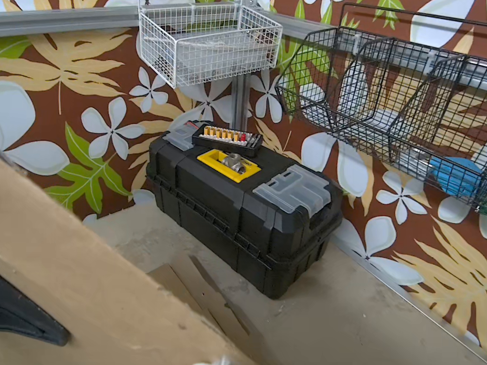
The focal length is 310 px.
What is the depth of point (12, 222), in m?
0.120
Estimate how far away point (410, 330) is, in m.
0.562
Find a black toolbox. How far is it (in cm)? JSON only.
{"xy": [267, 216], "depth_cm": 51.5}
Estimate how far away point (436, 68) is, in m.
0.459
